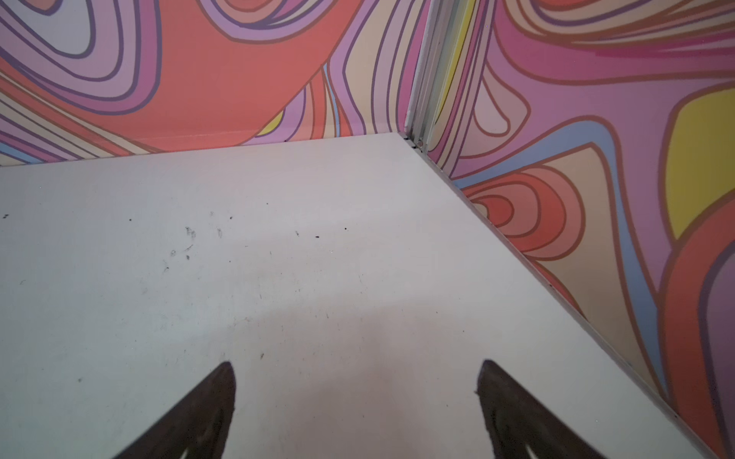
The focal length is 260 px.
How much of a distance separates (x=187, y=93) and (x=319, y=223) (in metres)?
0.25

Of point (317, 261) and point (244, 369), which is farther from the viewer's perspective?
point (317, 261)

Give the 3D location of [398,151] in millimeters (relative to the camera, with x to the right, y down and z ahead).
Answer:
(70, -110, 390)

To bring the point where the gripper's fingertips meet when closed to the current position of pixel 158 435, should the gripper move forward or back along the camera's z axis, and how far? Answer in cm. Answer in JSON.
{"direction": "back", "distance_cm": 3.0}

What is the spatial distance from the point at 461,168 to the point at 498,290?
230 millimetres

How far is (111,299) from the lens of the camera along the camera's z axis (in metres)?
0.20

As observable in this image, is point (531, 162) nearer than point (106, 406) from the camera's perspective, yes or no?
No

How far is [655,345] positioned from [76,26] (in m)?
0.63

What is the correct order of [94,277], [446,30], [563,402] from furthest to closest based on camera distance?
[446,30] > [94,277] > [563,402]

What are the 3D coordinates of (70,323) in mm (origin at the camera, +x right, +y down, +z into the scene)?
(-199, 63, 181)

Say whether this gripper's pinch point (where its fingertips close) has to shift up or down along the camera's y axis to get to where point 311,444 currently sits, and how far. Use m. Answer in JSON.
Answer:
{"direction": "down", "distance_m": 0.064}

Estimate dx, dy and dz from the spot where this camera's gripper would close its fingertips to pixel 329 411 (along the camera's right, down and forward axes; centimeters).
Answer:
(-1.3, 5.4, 6.3)

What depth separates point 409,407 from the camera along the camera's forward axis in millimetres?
162

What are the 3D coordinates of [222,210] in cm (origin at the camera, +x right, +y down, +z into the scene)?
(-13.7, -1.8, 27.3)

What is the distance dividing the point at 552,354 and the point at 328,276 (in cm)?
18.2

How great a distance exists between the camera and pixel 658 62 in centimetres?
19.2

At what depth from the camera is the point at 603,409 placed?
0.558 ft

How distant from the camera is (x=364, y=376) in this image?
0.17m

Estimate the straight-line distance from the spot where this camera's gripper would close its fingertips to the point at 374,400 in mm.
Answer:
88

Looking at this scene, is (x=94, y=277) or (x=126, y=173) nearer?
(x=94, y=277)

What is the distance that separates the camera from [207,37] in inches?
12.34

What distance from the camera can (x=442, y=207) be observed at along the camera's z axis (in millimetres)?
305

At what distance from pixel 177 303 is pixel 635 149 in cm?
38.5

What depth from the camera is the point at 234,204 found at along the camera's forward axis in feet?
0.93

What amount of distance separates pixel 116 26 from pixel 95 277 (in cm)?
26.3

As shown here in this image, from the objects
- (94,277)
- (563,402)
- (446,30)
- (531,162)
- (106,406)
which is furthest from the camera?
(446,30)

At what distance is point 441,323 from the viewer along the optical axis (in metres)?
0.20
